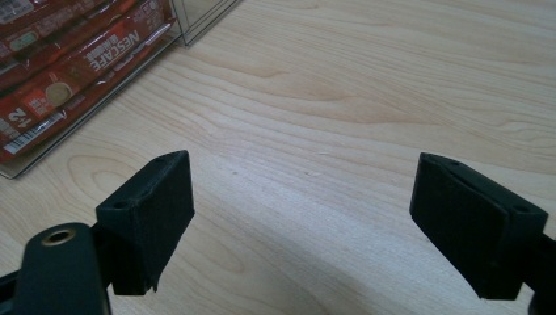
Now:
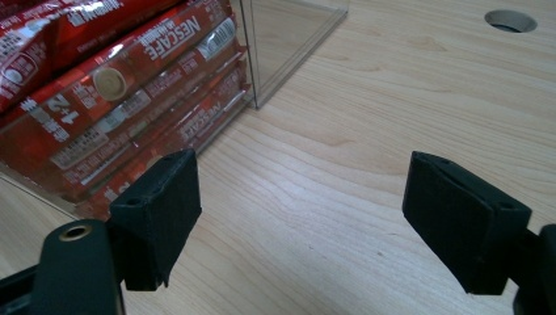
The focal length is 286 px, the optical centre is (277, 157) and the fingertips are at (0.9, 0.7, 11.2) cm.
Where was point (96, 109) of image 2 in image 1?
out of view
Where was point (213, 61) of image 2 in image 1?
out of view
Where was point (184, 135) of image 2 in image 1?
[93, 63]
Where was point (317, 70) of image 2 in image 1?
[254, 9]
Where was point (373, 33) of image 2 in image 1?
out of view
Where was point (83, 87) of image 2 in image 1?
out of view
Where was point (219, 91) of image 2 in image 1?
[134, 17]
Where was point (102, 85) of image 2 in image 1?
out of view
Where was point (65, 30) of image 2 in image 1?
out of view
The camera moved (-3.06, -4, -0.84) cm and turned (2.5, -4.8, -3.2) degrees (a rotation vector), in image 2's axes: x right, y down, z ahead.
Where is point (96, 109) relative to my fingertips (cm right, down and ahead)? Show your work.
Same point in image 1: out of view, so can't triangulate
Estimated depth ≈ 13.3 cm
Right of the camera = (x − centre x) × depth / focal length = (96 − 277) × 13.3 / 286 = -8.4 cm
Down from the camera = (y − centre y) × depth / focal length = (109 − 157) × 13.3 / 286 = -2.2 cm
Offset = (right, down, depth) − fingertips = (-8.4, -2.2, 13.3) − (0.9, 0.7, 11.2) = (-9.3, -2.9, 2.1) cm
Between the fingers? no
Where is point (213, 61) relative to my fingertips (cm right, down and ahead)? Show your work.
Same point in image 1: out of view, so can't triangulate
Estimated depth ≈ 18.4 cm
Right of the camera = (x − centre x) × depth / focal length = (213 − 277) × 18.4 / 286 = -4.1 cm
Down from the camera = (y − centre y) × depth / focal length = (61 − 157) × 18.4 / 286 = -6.2 cm
Offset = (right, down, depth) − fingertips = (-4.1, -6.2, 18.4) − (0.9, 0.7, 11.2) = (-5.0, -6.9, 7.2) cm
Between the fingers? no
